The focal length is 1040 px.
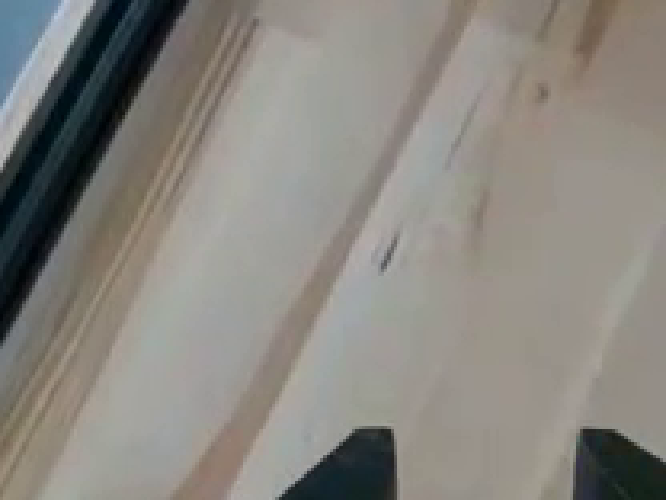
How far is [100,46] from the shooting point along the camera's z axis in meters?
0.368

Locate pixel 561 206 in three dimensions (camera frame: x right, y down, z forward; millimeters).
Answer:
(74, -14, 330)

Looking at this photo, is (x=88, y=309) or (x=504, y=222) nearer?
(x=504, y=222)

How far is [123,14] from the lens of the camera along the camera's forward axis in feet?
1.214

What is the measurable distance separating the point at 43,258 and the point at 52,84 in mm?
60

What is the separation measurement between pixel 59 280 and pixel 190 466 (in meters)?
0.080

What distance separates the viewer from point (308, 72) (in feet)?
1.186

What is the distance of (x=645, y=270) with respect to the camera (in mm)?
319

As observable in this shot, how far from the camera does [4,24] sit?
140.9 cm

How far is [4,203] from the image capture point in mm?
358

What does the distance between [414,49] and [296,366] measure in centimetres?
11.5

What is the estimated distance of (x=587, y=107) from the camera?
33.7 cm

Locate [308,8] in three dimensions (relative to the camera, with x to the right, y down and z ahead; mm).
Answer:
(-8, -84, 368)

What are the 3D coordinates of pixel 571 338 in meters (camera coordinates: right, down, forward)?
(0.075, 0.028, 0.319)

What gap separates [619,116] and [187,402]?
16.8cm

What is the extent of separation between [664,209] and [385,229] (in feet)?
0.293

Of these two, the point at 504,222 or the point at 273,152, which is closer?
the point at 504,222

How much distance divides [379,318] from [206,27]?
0.124m

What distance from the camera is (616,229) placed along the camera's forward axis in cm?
32.5

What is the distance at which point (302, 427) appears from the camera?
33.0 cm
